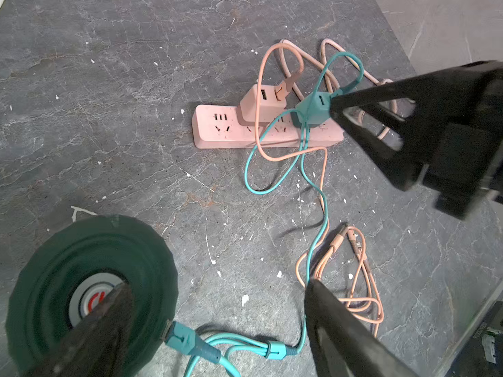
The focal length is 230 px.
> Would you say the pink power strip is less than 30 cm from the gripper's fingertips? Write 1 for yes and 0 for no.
1
